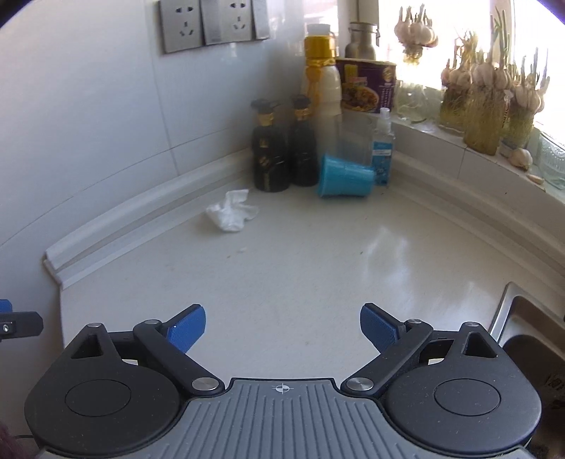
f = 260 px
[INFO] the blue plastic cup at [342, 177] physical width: 5.2 centimeters
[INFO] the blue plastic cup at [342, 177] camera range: 37.2 centimeters
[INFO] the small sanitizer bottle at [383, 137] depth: 37.0 centimeters
